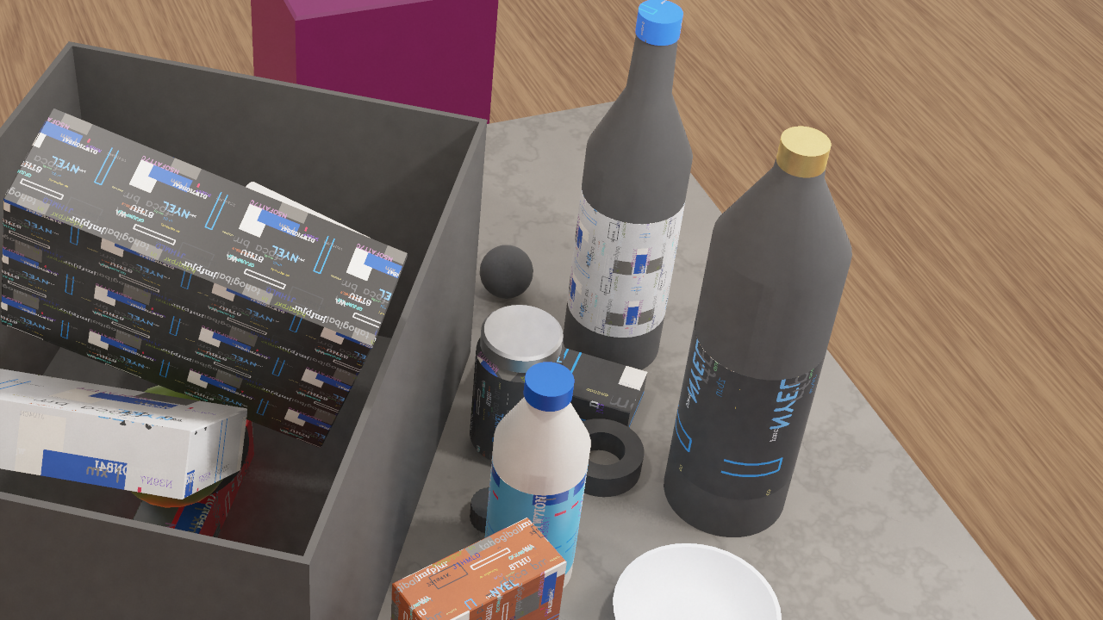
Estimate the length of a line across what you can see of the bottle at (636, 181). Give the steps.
Real span ≈ 7.4 cm
Edge pixels: (583, 172), (686, 190)
Span in the image = √((686 - 583)² + (190 - 172)²) = 105 px
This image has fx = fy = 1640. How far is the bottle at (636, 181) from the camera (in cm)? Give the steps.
Distance = focal length · real span / span in the image = 1640 · 7.4 / 105 = 115.6 cm
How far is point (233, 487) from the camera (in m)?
1.118
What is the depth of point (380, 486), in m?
0.979
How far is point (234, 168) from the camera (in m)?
1.181
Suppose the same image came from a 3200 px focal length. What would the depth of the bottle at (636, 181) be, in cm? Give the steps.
Distance = focal length · real span / span in the image = 3200 · 7.4 / 105 = 225.5 cm
